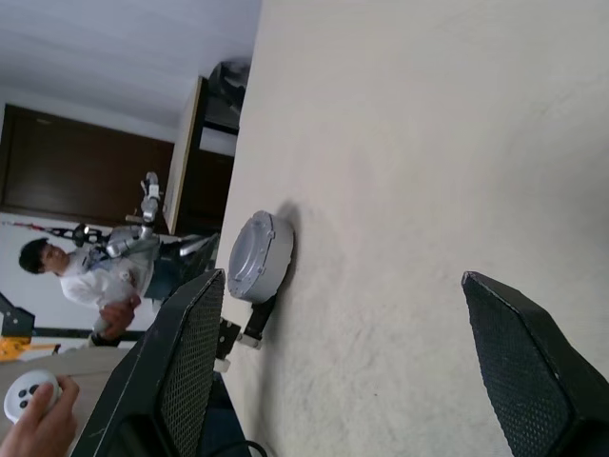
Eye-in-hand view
1. Depth to the closed housing at (x=255, y=255), please. No need to be exact. Say it as you would aloud.
thirty-five centimetres
2. Next: depth of the spot at (x=354, y=312) minus depth of the spot at (x=123, y=381). No need to be exact. Say it as you would aloud.
sixteen centimetres
3. Tell me the distance from the viewpoint to the spot at (x=37, y=433). No need to be exact. Say it as you would aloud.
forty-one centimetres
